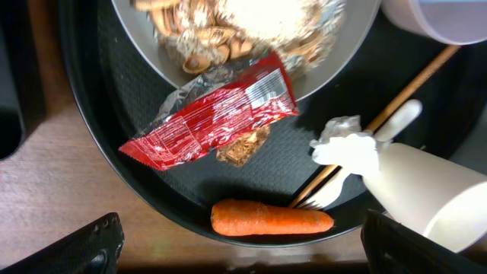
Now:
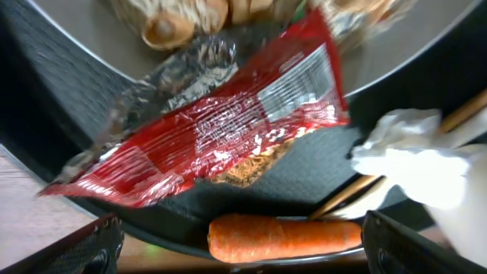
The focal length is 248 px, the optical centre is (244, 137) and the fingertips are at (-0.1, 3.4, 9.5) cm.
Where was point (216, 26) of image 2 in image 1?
[222, 61]
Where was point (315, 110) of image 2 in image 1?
[277, 103]
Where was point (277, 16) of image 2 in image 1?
[254, 56]
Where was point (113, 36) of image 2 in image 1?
[167, 66]
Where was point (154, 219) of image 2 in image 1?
[172, 200]
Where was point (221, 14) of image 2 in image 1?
[225, 55]
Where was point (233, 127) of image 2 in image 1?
[233, 108]
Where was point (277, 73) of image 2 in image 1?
[255, 80]
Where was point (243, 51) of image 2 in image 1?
[237, 71]
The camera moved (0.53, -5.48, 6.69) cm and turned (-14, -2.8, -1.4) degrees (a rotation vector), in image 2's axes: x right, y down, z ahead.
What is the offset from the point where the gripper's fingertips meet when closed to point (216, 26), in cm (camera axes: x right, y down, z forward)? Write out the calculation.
Same point in image 1: (222, 61)
Lens distortion: small
Without the rotation = (222, 61) rotated by (14, 2.8, 1.4) degrees = (235, -12)
Disparity in y = -12 - 26 = -38 px
Pixels from centre = -12 - 137 = -149 px
Depth = (focal length · move down - pixels from centre · move ahead) / disparity = (248 · (-5.48) - (-149) · 6.69) / (-38) = (-1359.04 - (-996.81)) / (-38) = -362.23 / (-38) = 9.5 cm
Right of the camera = (x - centre x) · depth / focal length = (216 - 244) · 9.5 / 248 = -1.1 cm
Down from the camera = (y - centre y) · depth / focal length = (26 - 137) · 9.5 / 248 = -4.3 cm
From the fingertips = (right, down, depth) - fingertips = (-1.1, -4.3, 9.5) - (-0.1, 3.4, 9.5) = (-1.0, -7.7, 0.0) cm
Between the fingers? no
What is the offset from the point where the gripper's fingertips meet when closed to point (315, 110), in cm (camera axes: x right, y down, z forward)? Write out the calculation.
Same point in image 1: (277, 103)
Lens distortion: small
Without the rotation = (277, 103) rotated by (14, 2.8, 1.4) degrees = (294, 38)
Disparity in y = 38 - 110 = -72 px
Pixels from centre = 38 - 137 = -99 px
Depth = (focal length · move down - pixels from centre · move ahead) / disparity = (248 · (-5.48) - (-99) · 6.69) / (-72) = (-1359.04 - (-662.31)) / (-72) = -696.73 / (-72) = 9.7 cm
Right of the camera = (x - centre x) · depth / focal length = (315 - 244) · 9.7 / 248 = 2.8 cm
Down from the camera = (y - centre y) · depth / focal length = (110 - 137) · 9.7 / 248 = -1.1 cm
From the fingertips = (right, down, depth) - fingertips = (2.8, -1.1, 9.7) - (-0.1, 3.4, 9.5) = (2.9, -4.5, 0.2) cm
Between the fingers? no
